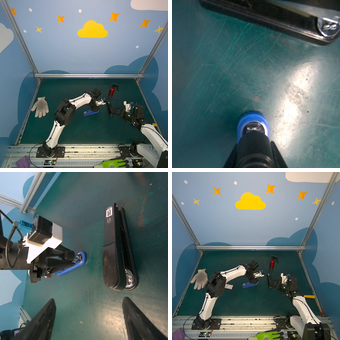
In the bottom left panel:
Looking at the wrist camera feed, what's the up/down separation between the black stapler at (117,253) and the gripper's pointing line, in inches?
0.7 inches up in the tool frame.

How far is the black stapler at (117,253) displaced sideways from the gripper fingers, in inches?
Best guess: 1.9 inches right.

tcp to the black stapler at (117,253) along the approach axis, how far
Answer in inches.
Still 2.5 inches.

